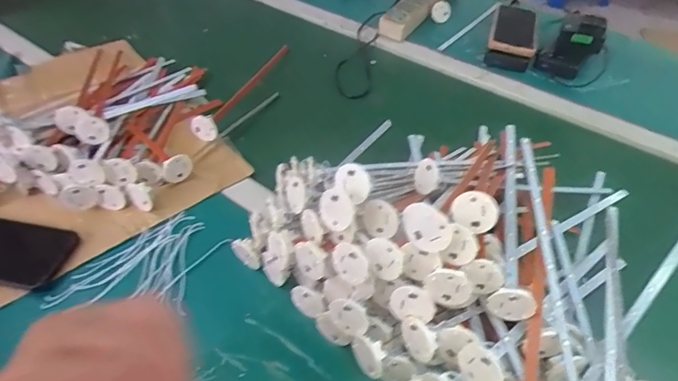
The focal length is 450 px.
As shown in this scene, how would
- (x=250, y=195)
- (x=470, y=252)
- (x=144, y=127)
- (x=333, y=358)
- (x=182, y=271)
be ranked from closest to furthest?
(x=470, y=252) → (x=333, y=358) → (x=182, y=271) → (x=250, y=195) → (x=144, y=127)

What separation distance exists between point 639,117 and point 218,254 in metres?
0.875

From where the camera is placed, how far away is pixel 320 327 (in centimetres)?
44.8

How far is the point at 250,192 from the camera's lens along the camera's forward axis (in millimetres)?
619

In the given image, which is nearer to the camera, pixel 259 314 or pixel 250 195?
pixel 259 314

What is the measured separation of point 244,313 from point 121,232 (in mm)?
194

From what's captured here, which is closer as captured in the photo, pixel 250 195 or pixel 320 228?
pixel 320 228

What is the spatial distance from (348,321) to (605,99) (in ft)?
2.552

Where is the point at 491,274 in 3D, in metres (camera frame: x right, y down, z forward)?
(0.135, 0.075, 0.399)

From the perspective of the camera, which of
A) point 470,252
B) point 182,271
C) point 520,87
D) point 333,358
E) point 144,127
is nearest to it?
point 470,252

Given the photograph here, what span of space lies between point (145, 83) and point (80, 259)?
0.351 metres

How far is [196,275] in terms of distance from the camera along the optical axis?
50.8 cm

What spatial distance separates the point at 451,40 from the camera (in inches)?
34.13

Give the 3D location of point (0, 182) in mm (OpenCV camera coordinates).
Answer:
(-443, -10, 590)

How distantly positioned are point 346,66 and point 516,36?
1.072ft

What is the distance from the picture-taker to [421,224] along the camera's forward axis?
386mm

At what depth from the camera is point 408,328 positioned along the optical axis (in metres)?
0.395

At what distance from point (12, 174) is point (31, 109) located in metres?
0.181

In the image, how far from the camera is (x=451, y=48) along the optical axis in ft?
2.766

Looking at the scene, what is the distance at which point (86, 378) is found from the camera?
0.207 metres

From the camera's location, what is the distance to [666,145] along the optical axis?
66.0 cm

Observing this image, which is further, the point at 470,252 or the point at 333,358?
the point at 333,358

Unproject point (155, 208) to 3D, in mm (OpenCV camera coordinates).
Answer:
(-233, 22, 573)
